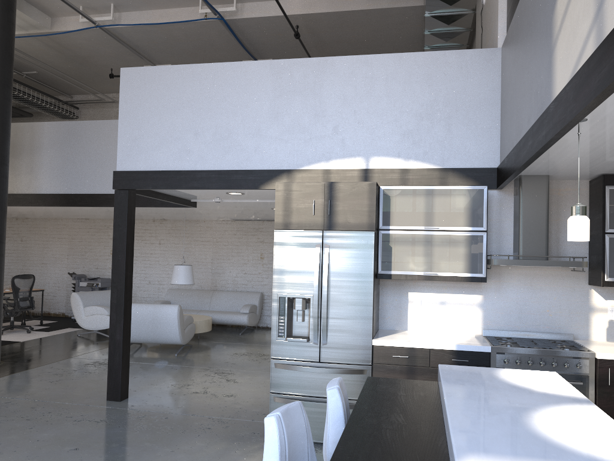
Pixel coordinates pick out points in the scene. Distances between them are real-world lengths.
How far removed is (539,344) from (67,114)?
11268 mm

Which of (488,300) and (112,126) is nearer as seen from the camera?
(488,300)

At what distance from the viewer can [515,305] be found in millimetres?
4745

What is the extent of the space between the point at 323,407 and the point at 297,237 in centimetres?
141

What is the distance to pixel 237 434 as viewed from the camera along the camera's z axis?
458cm

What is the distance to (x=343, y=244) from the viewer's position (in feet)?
14.4

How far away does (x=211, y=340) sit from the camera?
31.3 ft

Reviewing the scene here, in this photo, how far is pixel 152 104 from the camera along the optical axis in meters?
5.55

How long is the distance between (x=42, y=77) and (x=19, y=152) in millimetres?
3855

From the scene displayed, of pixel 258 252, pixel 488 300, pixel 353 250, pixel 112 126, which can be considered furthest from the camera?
pixel 258 252

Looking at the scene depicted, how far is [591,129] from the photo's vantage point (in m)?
2.91

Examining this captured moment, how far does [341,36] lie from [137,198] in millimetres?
4227

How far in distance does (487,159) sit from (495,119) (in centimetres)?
37

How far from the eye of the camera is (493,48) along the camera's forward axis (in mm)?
4861

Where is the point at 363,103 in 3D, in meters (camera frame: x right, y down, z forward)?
(0.54, -1.29, 5.09)

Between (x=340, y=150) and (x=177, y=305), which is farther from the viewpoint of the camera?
(x=177, y=305)

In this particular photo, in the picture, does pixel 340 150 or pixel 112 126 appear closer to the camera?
pixel 340 150

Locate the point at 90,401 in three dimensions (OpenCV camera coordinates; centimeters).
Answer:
(-223, 167, 548)

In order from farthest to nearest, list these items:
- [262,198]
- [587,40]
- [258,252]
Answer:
[258,252]
[262,198]
[587,40]

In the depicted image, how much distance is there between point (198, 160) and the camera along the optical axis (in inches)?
213

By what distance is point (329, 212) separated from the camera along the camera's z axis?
4.48m

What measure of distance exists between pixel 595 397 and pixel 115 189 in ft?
15.7

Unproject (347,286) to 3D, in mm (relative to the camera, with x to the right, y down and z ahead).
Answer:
(333, 388, 4368)
